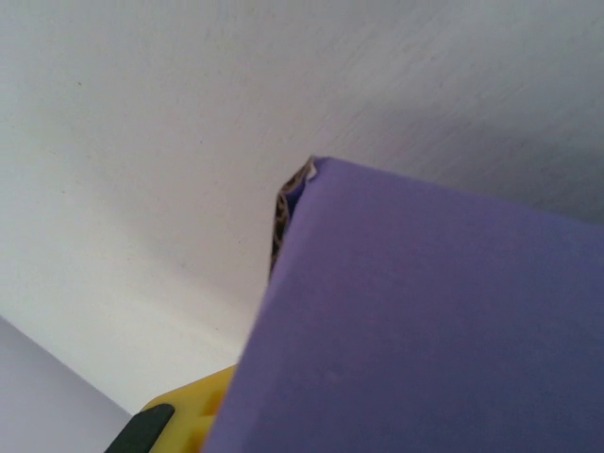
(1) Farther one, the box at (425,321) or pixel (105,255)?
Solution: Pixel (105,255)
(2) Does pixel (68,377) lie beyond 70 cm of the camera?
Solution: Nope
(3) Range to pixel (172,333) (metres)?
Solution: Around 0.18 m
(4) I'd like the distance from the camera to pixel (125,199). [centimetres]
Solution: Around 12 cm
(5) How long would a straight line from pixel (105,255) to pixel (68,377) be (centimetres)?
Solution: Around 44 cm
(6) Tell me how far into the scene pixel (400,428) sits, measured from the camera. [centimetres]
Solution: Around 5 cm
